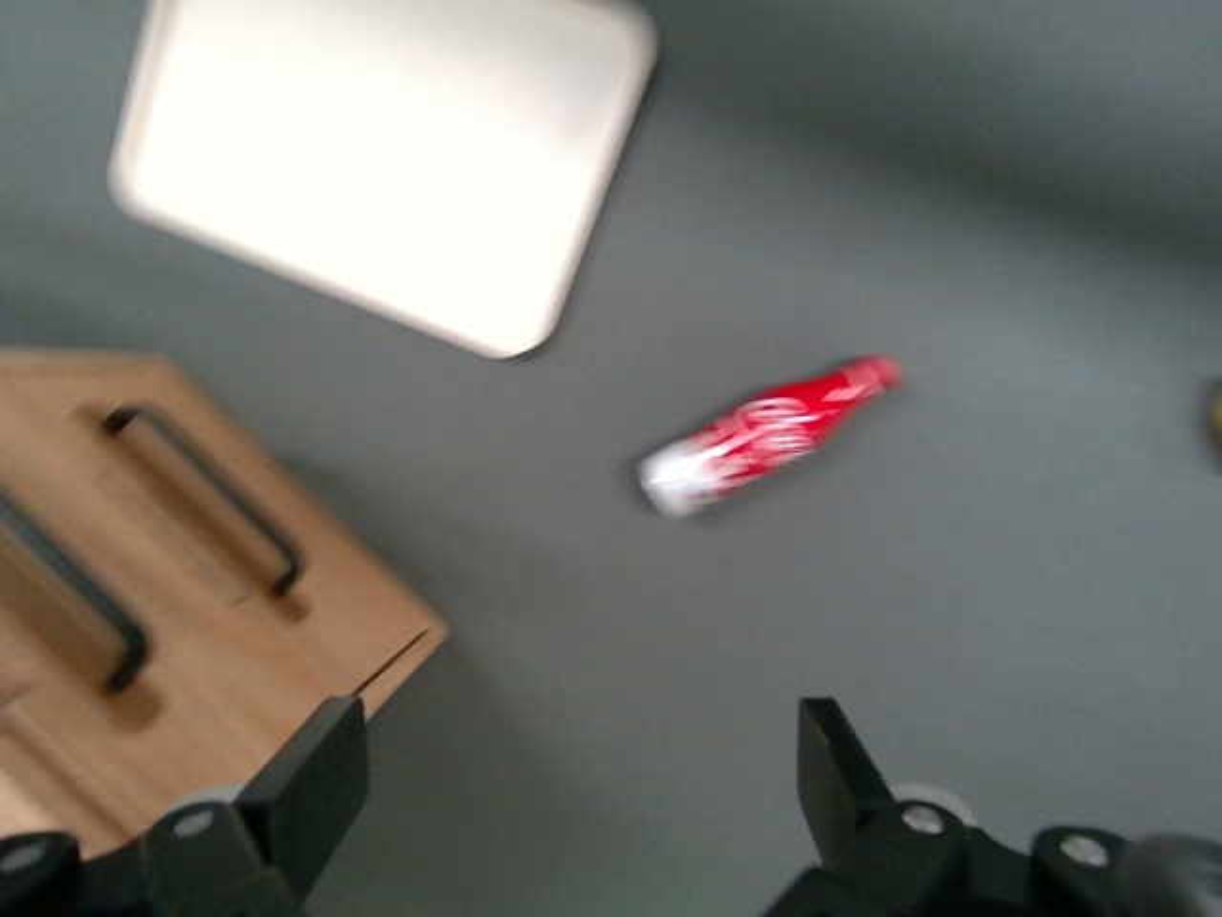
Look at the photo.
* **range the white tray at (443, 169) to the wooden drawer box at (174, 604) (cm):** 36.7
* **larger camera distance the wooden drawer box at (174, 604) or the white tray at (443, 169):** white tray
